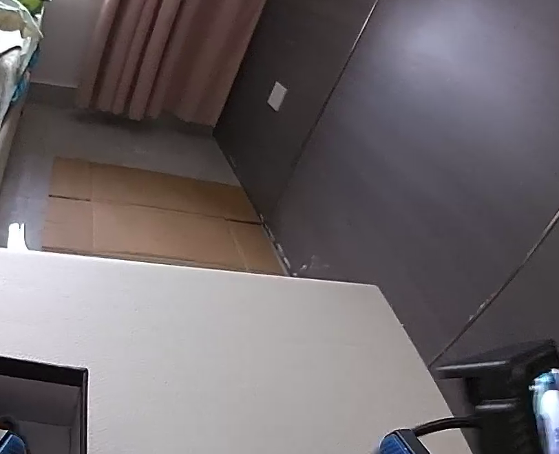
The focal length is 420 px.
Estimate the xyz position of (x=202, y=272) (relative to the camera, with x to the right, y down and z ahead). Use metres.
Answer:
(-0.066, 0.039, 0.359)

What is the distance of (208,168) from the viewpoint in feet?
5.20

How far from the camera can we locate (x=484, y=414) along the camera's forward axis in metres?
0.14

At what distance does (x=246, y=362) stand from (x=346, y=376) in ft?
0.30

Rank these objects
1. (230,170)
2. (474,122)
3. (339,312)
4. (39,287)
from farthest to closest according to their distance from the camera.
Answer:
(230,170), (474,122), (339,312), (39,287)

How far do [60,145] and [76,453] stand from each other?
4.536 feet

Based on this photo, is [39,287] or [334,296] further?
[334,296]

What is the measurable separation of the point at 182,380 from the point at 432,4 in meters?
1.00

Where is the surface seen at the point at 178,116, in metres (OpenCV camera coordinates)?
(-0.403, -0.474, 1.710)

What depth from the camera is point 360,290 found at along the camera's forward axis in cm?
44.8

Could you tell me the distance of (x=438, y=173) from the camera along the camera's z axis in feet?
2.74

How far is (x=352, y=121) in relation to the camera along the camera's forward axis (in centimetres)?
109.2

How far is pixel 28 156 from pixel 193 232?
597mm

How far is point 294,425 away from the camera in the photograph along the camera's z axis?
0.27 m

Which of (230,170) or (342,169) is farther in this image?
(230,170)

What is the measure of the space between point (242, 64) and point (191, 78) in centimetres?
22.6

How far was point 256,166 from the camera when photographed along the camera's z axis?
1486 millimetres

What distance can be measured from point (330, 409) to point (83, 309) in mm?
196

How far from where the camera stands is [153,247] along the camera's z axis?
1.06 metres

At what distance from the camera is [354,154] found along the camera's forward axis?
1065 mm

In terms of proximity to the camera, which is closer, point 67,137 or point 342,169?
point 342,169

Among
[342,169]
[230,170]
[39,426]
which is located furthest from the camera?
[230,170]

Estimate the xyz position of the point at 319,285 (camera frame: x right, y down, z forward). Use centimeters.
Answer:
(4.1, 5.8, 42.3)
